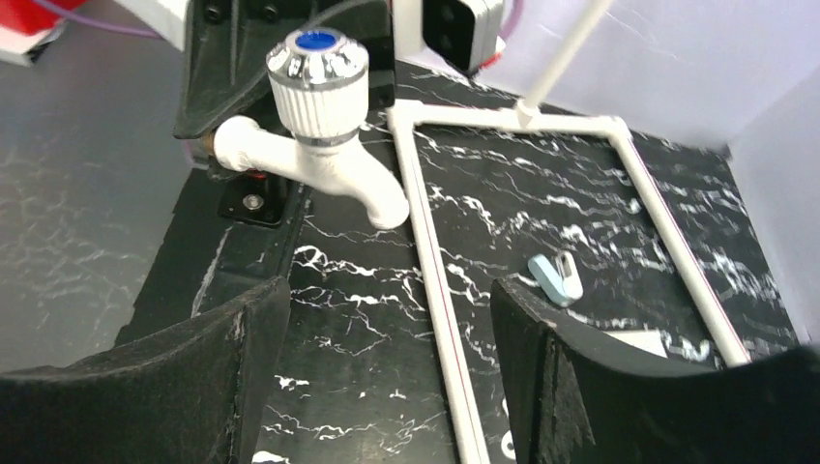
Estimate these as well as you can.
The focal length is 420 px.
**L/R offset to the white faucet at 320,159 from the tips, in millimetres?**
left 30 millimetres

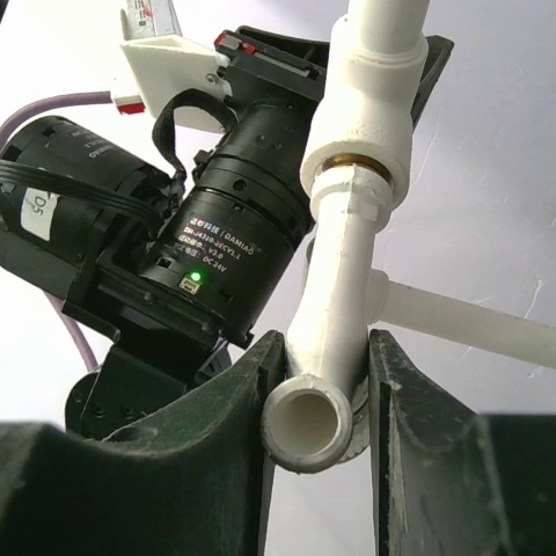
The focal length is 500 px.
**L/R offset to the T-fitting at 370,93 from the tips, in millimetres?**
right 15 millimetres

